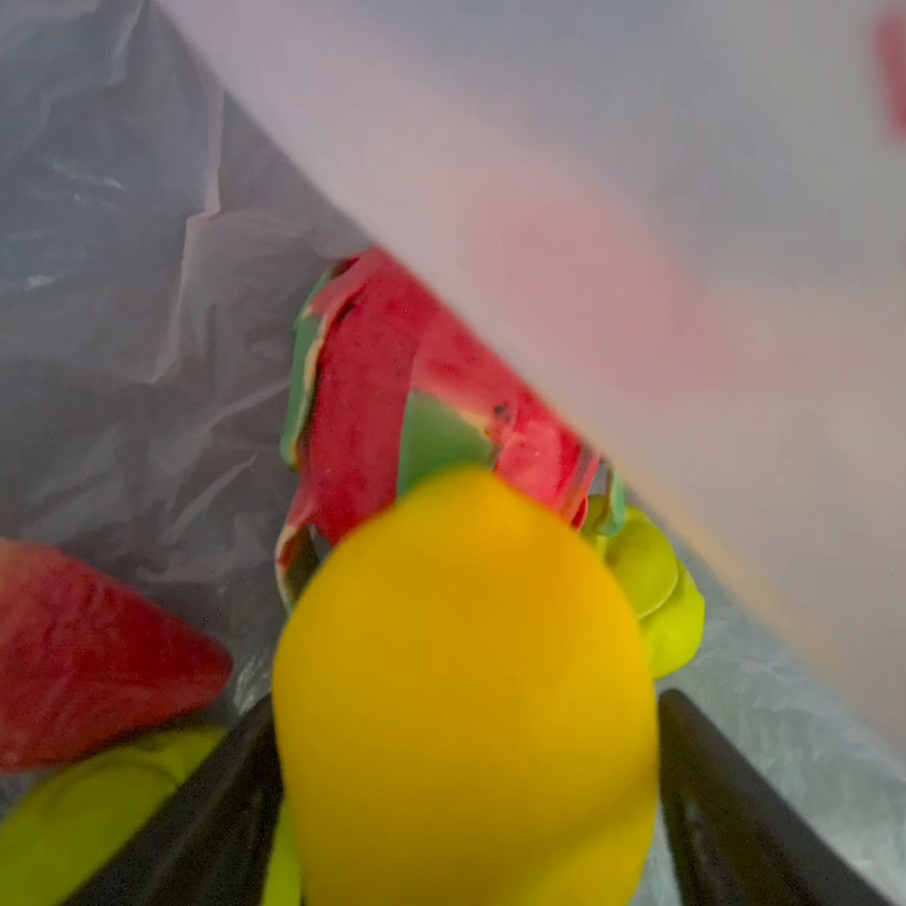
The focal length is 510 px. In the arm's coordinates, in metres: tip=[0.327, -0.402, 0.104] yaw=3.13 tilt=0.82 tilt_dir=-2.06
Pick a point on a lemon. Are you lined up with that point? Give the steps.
Lemon: at (460, 596)
Going straight down, the gripper lands at: (468, 736)
Offset right in the image ≈ -0.012 m
Offset up in the image ≈ 0.025 m
Image right, in the arm's axes = (cos(yaw), sin(yaw)) = (cos(3.13), sin(3.13)) = (-1.000, 0.012)
Image up, in the arm's axes = (-sin(yaw), cos(yaw)) = (-0.012, -1.000)
Move = offset right * image right + offset up * image up = -0.012 * (-1.000, 0.012) + 0.025 * (-0.012, -1.000) = (0.012, -0.025) m
Goal = tip + move = (0.327, -0.402) + (0.012, -0.025) = (0.339, -0.427) m
Distance to move = sqrt(0.012^2 + (-0.025)^2) = 0.028 m
Lined up (within 0.02 m)? 0.028 >= 0.02, so no
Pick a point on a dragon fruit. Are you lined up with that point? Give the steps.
Dragon fruit: at (382, 377)
Going straight down, the gripper lands at: (468, 736)
Offset right in the image ≈ -0.015 m
Offset up in the image ≈ 0.069 m
Image right, in the arm's axes = (cos(yaw), sin(yaw)) = (cos(3.13), sin(3.13)) = (-1.000, 0.012)
Image up, in the arm's axes = (-sin(yaw), cos(yaw)) = (-0.012, -1.000)
Move = offset right * image right + offset up * image up = -0.015 * (-1.000, 0.012) + 0.069 * (-0.012, -1.000) = (0.014, -0.069) m
Goal = tip + move = (0.327, -0.402) + (0.014, -0.069) = (0.341, -0.471) m
Distance to move = sqrt(0.014^2 + (-0.069)^2) = 0.070 m
Lined up (within 0.02 m)? 0.070 >= 0.02, so no
